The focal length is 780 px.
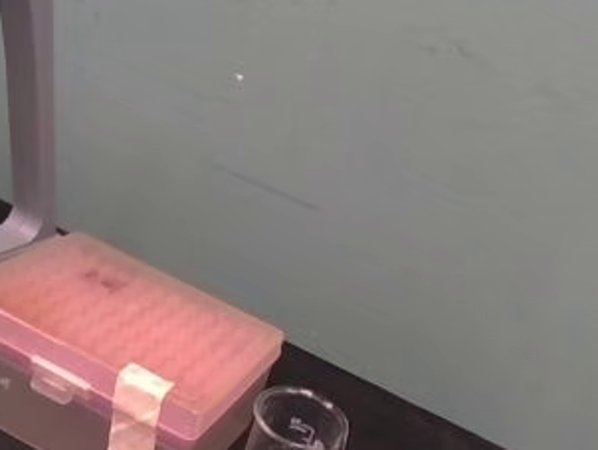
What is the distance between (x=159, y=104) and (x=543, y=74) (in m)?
0.35

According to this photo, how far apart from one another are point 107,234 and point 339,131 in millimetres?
280

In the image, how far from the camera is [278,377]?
41.2 cm

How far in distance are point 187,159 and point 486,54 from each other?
0.30 m

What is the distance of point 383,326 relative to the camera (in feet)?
2.40

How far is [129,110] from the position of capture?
77.2cm

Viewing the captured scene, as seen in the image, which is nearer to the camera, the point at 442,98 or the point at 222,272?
the point at 442,98

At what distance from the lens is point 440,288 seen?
2.298 feet

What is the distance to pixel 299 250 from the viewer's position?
29.31 inches

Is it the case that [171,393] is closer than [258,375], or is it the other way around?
[171,393]

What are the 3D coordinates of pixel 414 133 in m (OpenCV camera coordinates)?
(0.100, -0.078, 0.673)

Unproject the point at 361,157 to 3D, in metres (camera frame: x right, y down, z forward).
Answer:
(0.056, -0.059, 0.696)

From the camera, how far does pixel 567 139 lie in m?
0.63

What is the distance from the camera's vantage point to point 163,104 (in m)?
0.76

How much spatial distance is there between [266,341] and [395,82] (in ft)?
1.25

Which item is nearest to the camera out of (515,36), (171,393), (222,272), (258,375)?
(171,393)

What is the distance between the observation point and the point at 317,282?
746mm

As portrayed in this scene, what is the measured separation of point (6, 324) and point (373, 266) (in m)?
0.45

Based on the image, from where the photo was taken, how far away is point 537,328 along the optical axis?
676mm

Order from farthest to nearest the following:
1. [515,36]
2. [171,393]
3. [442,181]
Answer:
[442,181] > [515,36] > [171,393]

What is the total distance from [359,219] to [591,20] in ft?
0.84

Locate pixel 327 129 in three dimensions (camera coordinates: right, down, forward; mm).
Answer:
(26, -84, 701)
